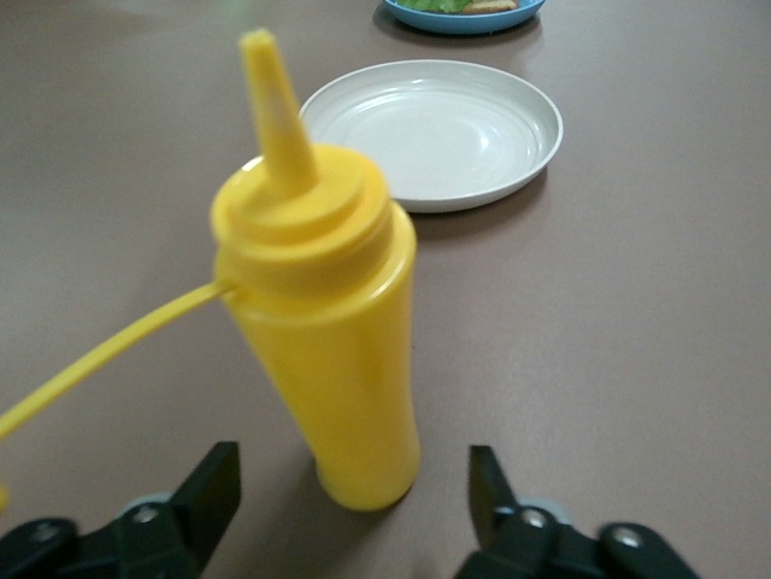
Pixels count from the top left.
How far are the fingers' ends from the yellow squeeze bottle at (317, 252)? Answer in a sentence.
The gap between the jaw tips and the yellow squeeze bottle at (317, 252) is about 0.098 metres.
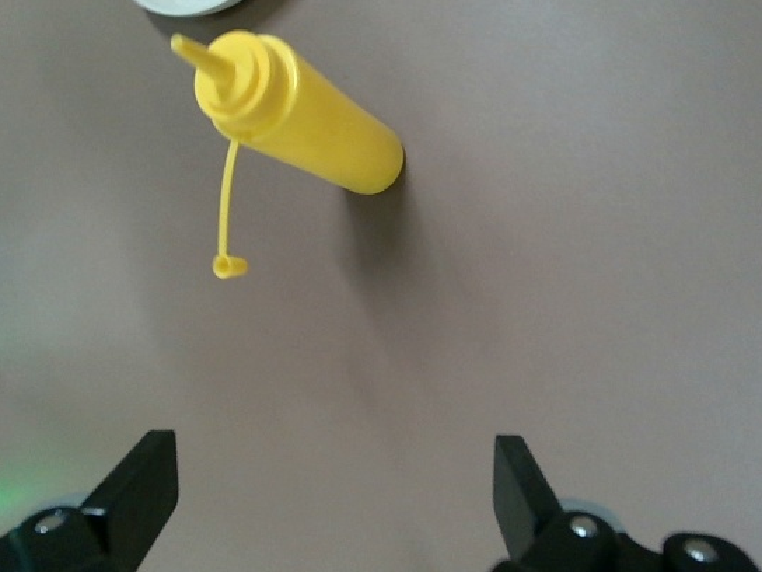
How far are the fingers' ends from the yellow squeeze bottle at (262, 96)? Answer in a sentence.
The gap between the jaw tips and the yellow squeeze bottle at (262, 96) is about 0.136 metres.
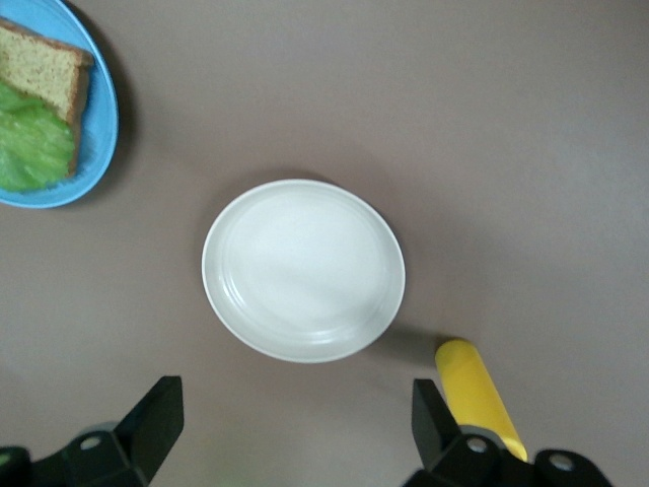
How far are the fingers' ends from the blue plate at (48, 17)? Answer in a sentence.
The gap between the jaw tips and the blue plate at (48, 17) is about 0.367 metres.
